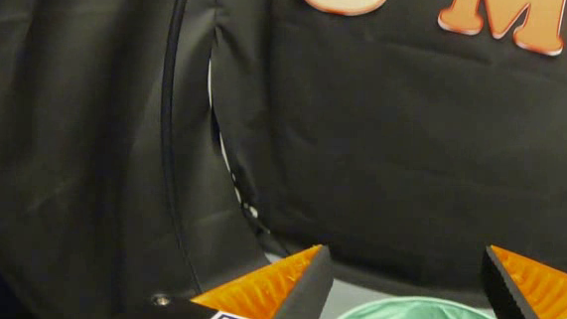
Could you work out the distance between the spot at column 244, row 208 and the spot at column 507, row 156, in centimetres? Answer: 84.8 cm
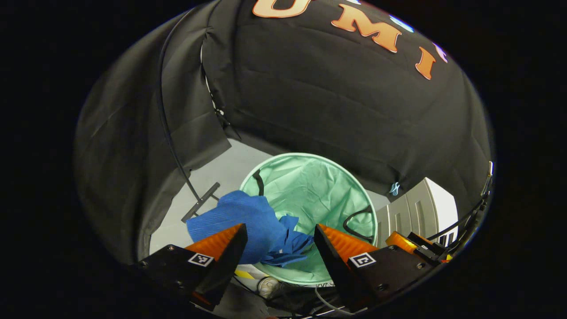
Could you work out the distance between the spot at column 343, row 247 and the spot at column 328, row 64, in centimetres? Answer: 73.7 cm
